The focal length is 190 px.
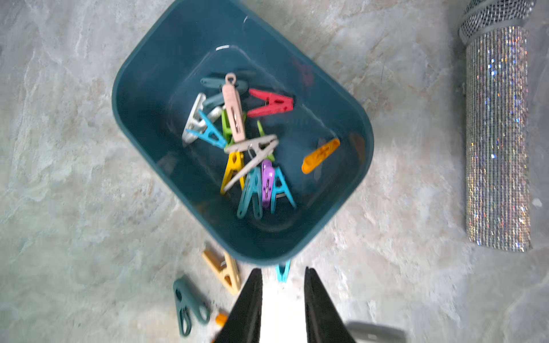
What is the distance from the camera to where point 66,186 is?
26.3 cm

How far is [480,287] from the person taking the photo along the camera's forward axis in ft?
0.64

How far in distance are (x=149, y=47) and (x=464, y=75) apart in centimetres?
34.6

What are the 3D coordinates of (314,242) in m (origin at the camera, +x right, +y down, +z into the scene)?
(0.042, 0.077, 0.219)

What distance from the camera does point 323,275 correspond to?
8.47 inches

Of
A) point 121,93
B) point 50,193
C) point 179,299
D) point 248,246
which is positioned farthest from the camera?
point 50,193

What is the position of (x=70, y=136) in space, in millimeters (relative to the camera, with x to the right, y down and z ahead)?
(-289, -43, 268)

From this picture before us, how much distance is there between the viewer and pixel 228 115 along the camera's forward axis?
0.702 feet

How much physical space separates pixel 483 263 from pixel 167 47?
40.7cm

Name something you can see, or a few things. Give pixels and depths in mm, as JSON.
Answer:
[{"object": "glitter tube", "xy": [496, 133], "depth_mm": 170}, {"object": "blurred orange peg", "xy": [320, 156], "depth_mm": 211}, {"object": "dark teal plastic storage box", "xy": [178, 59], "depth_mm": 242}]

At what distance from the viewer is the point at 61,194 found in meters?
0.26

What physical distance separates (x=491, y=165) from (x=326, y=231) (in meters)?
0.16

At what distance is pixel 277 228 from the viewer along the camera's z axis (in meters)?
0.22

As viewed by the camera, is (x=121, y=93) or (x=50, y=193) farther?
(x=50, y=193)

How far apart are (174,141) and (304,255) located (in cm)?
20.6

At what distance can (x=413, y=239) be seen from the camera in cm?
20.6

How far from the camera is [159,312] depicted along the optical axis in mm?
234

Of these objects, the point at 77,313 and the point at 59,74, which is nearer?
the point at 77,313
